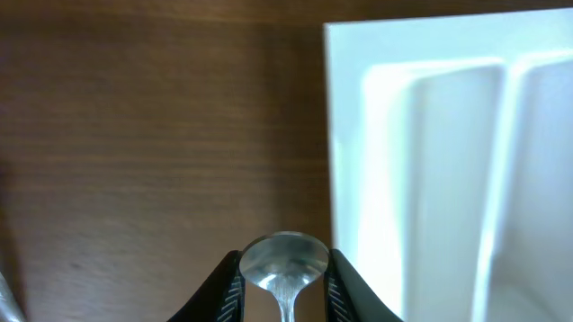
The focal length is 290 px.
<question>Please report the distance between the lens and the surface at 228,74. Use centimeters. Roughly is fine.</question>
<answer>17 centimeters</answer>
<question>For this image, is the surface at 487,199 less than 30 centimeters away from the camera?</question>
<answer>yes</answer>
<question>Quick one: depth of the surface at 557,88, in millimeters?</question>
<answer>186 millimeters</answer>
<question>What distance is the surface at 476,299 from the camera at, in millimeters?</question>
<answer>242 millimeters</answer>
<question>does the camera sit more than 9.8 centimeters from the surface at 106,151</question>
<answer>yes</answer>
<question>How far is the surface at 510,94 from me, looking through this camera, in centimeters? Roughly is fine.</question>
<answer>20 centimeters</answer>
